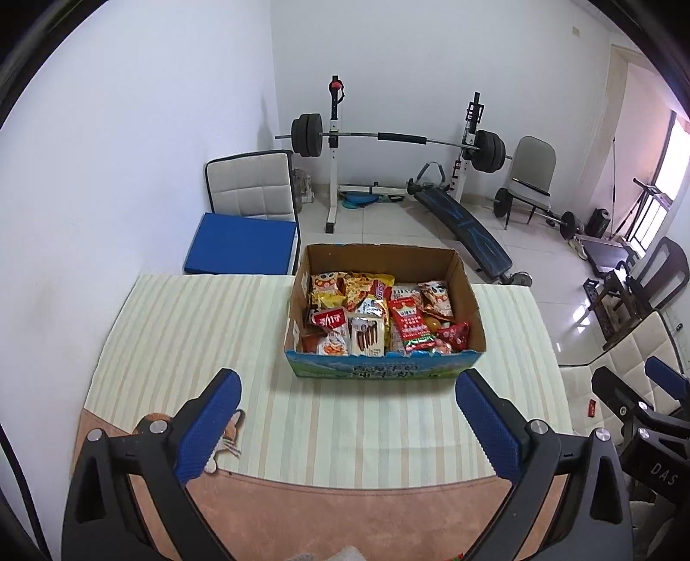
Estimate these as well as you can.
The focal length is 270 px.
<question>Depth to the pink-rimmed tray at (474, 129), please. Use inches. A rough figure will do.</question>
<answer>no pink-rimmed tray visible</answer>
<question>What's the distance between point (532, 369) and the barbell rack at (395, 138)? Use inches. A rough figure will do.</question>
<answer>about 69 in</answer>
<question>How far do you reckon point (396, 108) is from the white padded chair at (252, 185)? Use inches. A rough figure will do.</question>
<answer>about 54 in</answer>
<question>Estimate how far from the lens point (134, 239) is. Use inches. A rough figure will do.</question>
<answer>about 24 in</answer>
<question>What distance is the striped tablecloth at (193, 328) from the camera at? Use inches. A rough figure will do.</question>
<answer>about 20 in</answer>
